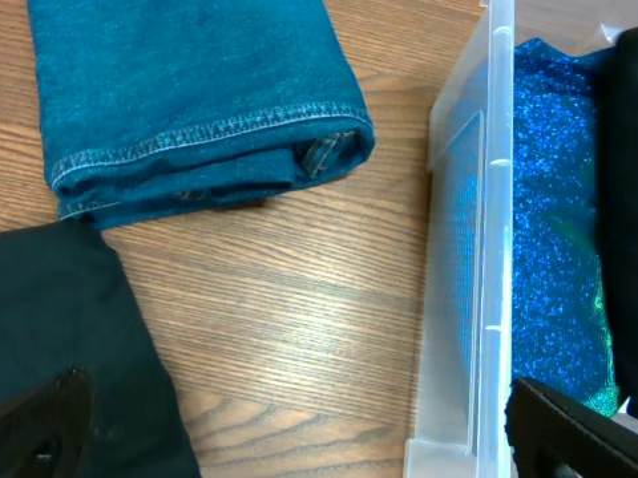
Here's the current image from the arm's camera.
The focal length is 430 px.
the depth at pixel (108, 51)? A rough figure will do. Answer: 28 centimeters.
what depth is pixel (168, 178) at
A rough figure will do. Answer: 26 centimeters.
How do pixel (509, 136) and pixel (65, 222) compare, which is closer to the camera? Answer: Pixel (509, 136).
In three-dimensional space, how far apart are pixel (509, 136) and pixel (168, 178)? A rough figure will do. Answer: 19 centimeters.
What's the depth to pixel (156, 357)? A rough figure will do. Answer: 26 centimeters.
